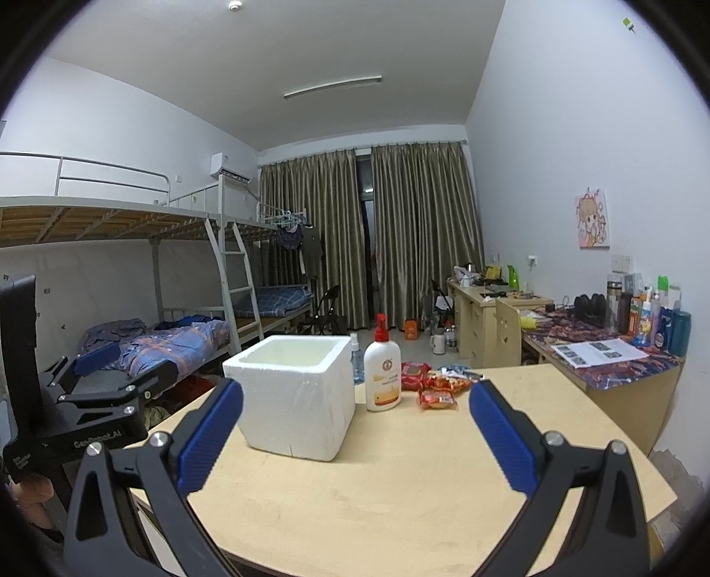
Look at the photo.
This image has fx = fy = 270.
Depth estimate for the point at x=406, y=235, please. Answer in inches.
about 144.1 in

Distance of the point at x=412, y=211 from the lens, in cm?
about 363.0 cm

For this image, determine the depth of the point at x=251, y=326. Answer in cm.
about 211.9 cm

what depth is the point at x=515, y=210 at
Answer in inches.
about 83.6 in

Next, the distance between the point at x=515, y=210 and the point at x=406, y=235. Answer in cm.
about 172.8 cm

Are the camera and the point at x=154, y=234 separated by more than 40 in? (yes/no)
yes

